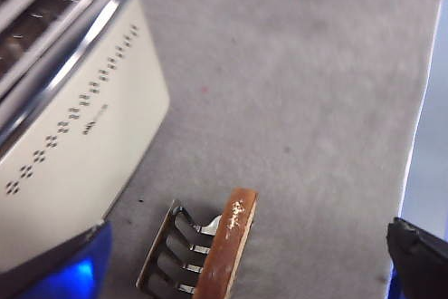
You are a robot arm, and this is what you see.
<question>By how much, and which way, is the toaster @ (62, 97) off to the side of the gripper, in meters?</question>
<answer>left 0.136 meters</answer>
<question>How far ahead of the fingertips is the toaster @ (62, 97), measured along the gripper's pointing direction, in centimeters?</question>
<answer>17.6 centimeters</answer>
